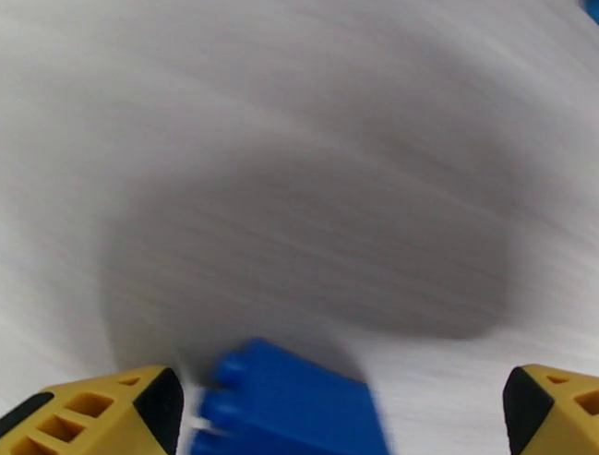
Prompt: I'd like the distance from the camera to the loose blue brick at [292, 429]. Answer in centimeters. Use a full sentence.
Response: The loose blue brick at [292, 429] sits 7.0 centimeters from the camera.

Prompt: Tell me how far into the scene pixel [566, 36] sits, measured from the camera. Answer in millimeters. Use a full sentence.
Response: From the viewpoint of this photo, pixel [566, 36] is 77 millimeters away.

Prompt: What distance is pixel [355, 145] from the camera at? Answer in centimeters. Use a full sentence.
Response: Along the camera's viewing axis, pixel [355, 145] is 8.4 centimeters out.

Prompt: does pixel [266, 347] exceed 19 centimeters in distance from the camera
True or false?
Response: False

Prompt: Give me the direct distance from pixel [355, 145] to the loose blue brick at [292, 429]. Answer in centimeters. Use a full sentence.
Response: The distance from pixel [355, 145] to the loose blue brick at [292, 429] is 6.2 centimeters.

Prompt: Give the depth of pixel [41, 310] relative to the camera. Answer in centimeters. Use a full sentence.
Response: The distance from the camera to pixel [41, 310] is 9.2 centimeters.

